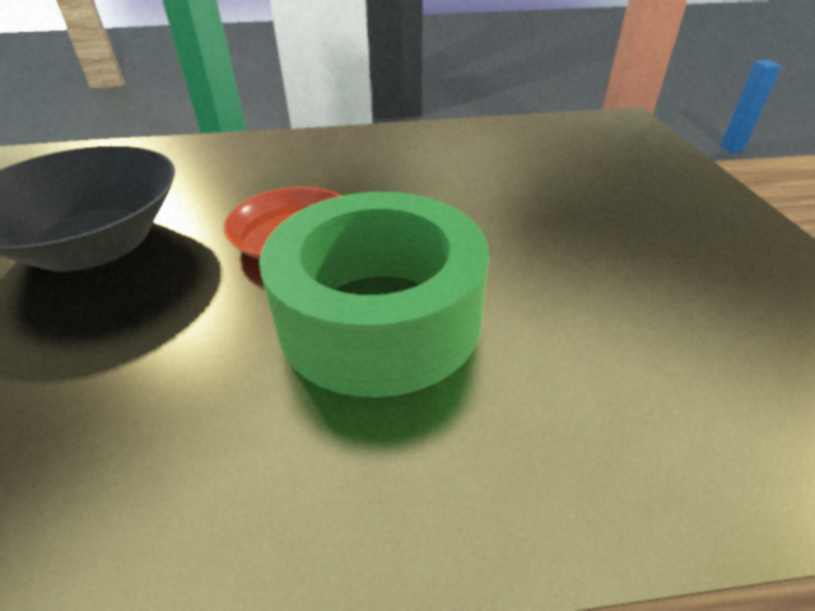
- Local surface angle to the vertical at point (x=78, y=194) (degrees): 40
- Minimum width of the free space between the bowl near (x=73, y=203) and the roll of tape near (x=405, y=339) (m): 0.10
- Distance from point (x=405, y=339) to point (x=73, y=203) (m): 0.30
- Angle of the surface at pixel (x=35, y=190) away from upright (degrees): 39
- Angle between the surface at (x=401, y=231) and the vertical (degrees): 0
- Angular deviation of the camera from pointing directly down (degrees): 49
